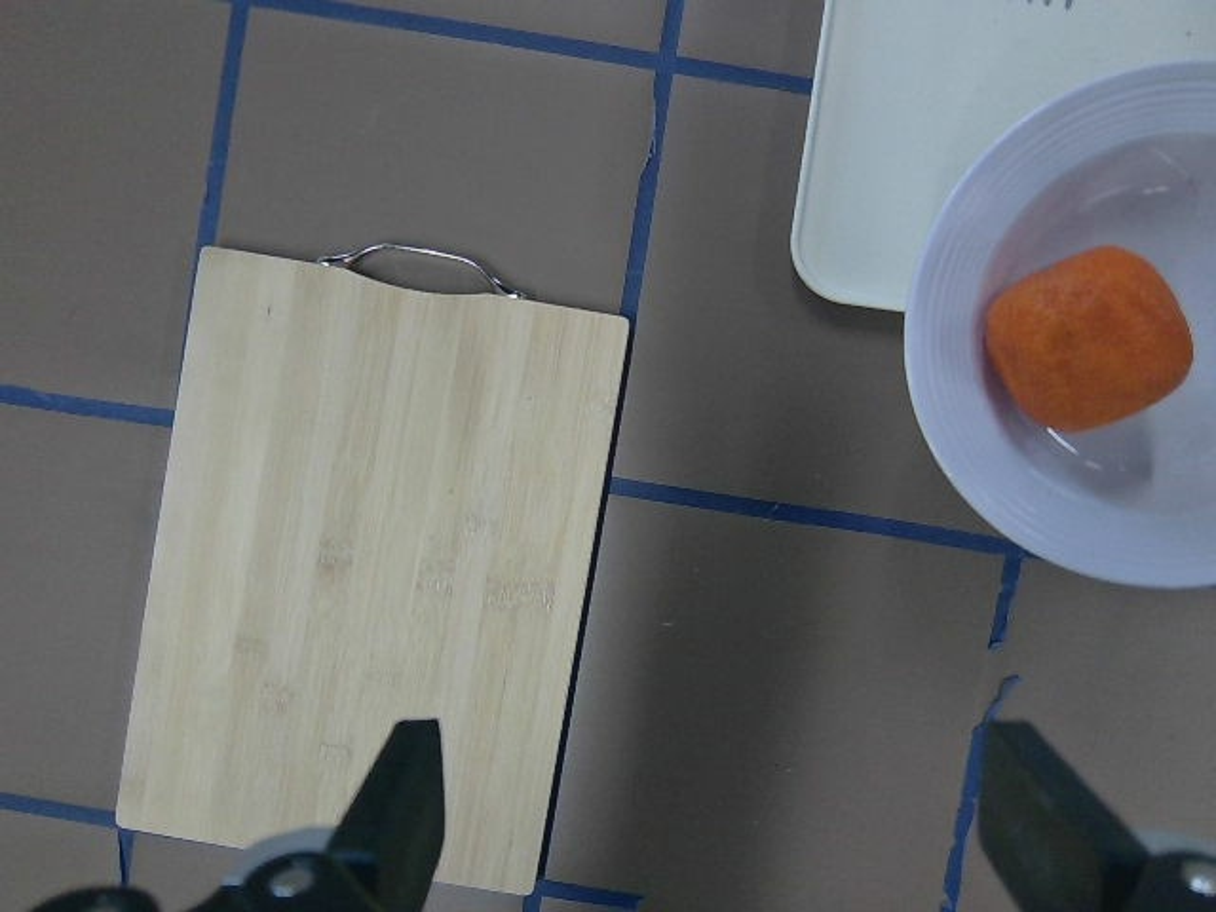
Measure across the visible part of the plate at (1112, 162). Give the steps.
Actual size ≈ 19.8 cm
Edges: (1060, 97), (1060, 565)
Size in pixels = 565 - 97 = 468 px
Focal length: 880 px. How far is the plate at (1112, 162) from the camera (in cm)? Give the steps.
Distance from the camera = focal length * actual size / size in pixels = 880 * 19.8 / 468 = 37.2 cm
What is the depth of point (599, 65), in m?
0.492
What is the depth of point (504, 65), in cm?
49.2
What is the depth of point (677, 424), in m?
0.500
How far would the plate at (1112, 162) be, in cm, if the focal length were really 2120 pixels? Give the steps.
Distance from the camera = focal length * actual size / size in pixels = 2120 * 19.8 / 468 = 89.7 cm
